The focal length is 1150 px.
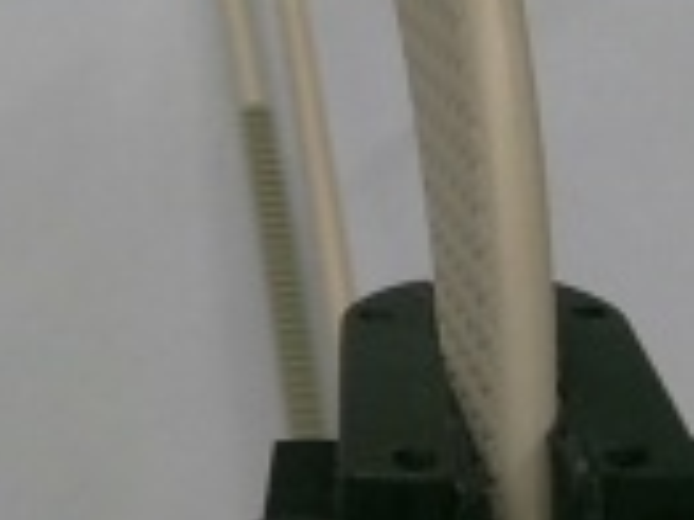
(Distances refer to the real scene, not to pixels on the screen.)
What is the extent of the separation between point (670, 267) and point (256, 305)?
0.251ft

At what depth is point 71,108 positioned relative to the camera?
241 millimetres

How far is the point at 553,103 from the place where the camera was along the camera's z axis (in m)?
0.23

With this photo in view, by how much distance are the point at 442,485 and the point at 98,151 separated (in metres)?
0.17

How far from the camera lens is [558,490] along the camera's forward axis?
0.08 metres

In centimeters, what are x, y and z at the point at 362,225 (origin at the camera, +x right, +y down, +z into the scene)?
(0.3, -0.6, 22.1)

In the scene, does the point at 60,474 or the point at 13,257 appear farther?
the point at 13,257

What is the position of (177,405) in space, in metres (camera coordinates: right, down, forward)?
(-0.030, 0.026, 0.202)

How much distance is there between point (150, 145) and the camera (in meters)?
0.23

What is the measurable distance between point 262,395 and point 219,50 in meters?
0.08

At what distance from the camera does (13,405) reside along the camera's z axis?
0.669 ft

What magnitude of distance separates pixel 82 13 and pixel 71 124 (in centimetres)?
3.2

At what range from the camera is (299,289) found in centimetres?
21.3

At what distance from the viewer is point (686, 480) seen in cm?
7.4

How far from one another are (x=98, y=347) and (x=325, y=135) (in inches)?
2.47

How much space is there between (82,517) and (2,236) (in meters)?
0.06

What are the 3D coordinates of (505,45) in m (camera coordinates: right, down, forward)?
(0.010, -0.013, 0.072)

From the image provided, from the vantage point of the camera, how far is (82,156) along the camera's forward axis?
9.22 inches

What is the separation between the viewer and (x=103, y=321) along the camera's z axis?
21.2 centimetres
